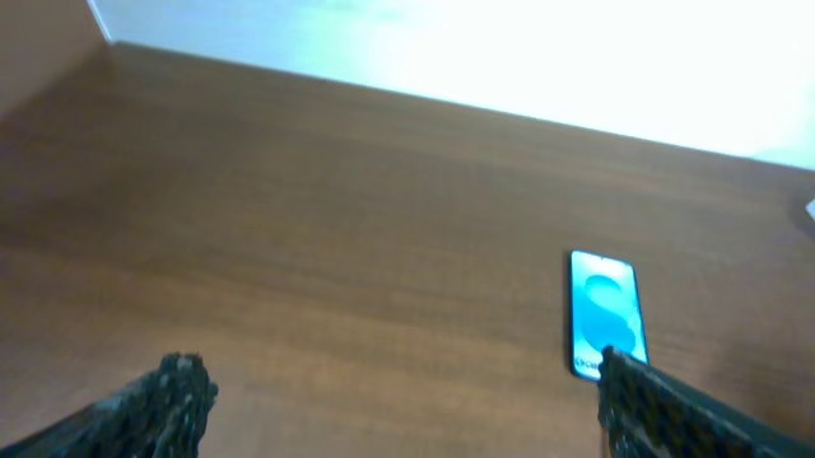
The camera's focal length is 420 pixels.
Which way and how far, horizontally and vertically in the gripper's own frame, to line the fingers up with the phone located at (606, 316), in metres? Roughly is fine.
Shift 0.21 m right and 0.20 m down.
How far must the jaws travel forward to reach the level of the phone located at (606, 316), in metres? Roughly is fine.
0.28 m.
